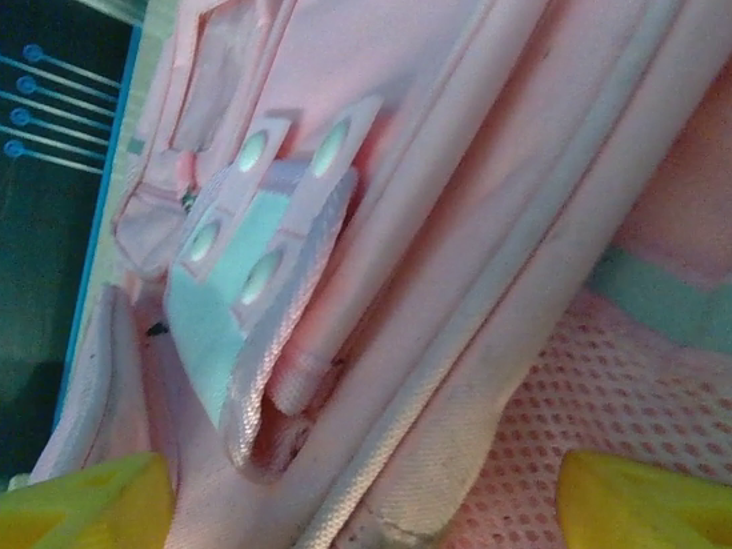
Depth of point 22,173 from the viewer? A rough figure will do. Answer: 23 inches
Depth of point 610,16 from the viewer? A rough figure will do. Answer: 3 inches
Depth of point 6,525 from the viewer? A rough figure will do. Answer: 3 inches
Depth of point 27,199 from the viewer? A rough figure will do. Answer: 24 inches
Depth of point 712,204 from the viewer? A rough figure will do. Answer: 3 inches
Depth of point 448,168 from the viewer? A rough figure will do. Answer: 4 inches
